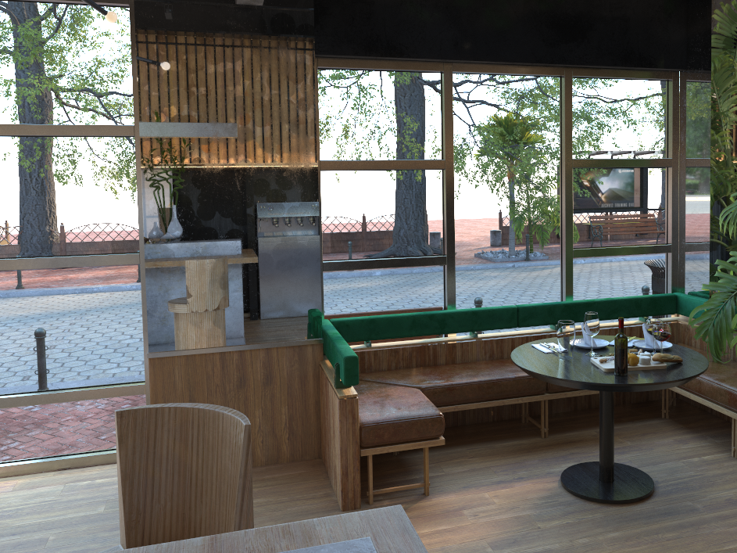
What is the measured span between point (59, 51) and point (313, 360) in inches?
97.7

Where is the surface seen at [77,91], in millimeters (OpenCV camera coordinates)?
(-1807, -1157, 4491)

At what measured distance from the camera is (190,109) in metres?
4.21

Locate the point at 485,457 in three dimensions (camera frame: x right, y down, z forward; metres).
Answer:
(0.75, 1.16, 4.48)

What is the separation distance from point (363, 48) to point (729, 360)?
3.29 meters

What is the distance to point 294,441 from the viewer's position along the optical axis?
15.1 feet

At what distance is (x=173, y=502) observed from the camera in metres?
2.17

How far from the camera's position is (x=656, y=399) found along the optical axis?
5.40 m

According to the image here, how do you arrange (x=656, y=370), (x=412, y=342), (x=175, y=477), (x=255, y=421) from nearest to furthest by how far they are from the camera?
(x=175, y=477)
(x=656, y=370)
(x=255, y=421)
(x=412, y=342)

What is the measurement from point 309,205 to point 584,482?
92.3 inches

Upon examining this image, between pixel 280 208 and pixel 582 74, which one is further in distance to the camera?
pixel 582 74

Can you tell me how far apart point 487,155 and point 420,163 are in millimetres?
542

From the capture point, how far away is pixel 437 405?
451 cm

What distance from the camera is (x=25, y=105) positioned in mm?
4444

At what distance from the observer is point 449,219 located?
5.01 meters

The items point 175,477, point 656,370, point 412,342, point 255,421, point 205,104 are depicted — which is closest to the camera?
point 175,477

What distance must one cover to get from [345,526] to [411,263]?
11.7ft

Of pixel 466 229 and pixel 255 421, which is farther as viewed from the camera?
pixel 466 229

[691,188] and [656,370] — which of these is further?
[691,188]

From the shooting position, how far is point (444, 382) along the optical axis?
454 cm

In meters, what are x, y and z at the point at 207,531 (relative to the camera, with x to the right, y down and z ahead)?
(-0.46, 0.73, 2.13)

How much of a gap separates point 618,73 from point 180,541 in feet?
15.8

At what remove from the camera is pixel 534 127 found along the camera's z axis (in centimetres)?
512
